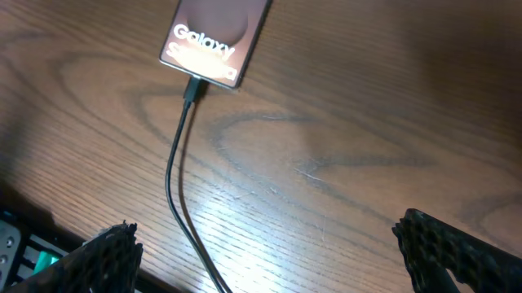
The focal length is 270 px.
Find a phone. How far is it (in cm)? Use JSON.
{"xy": [209, 45], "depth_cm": 25.8}
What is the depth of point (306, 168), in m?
0.242
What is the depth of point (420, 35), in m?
0.231
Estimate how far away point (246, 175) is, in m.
0.251
